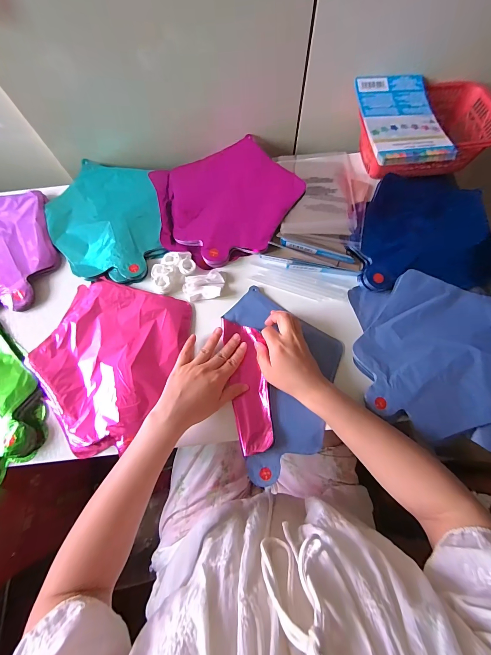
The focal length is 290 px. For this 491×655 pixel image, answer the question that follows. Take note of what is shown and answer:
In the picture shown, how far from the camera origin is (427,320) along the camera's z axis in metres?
0.43

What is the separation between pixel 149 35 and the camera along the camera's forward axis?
524 millimetres

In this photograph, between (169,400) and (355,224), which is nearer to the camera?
(169,400)

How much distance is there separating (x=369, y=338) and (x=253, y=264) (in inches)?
8.49

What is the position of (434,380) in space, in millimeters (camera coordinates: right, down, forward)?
(265, 75, 402)

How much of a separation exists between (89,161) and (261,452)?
2.008 ft

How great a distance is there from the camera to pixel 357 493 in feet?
1.64

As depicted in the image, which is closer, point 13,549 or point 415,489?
point 415,489

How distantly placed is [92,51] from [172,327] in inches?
19.67

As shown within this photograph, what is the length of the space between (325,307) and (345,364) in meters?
0.09

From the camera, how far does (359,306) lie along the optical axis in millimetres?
452

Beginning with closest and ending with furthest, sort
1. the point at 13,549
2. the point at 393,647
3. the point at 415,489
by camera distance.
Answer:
the point at 393,647
the point at 415,489
the point at 13,549

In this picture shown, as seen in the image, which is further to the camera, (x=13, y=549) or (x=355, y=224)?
(x=13, y=549)

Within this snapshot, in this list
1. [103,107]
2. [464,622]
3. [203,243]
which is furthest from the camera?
[103,107]

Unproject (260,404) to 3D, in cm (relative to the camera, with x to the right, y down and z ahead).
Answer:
(2.1, 10.9, 40.5)

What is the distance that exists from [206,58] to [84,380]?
2.113 feet

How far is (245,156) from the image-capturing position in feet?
1.76

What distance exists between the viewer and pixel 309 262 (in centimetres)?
46.0

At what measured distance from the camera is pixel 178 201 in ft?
1.69

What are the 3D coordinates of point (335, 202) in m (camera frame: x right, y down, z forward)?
(0.156, -0.217, 0.497)

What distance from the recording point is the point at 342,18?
497mm

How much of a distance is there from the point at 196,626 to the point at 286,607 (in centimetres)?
6.8

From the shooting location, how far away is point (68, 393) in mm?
409
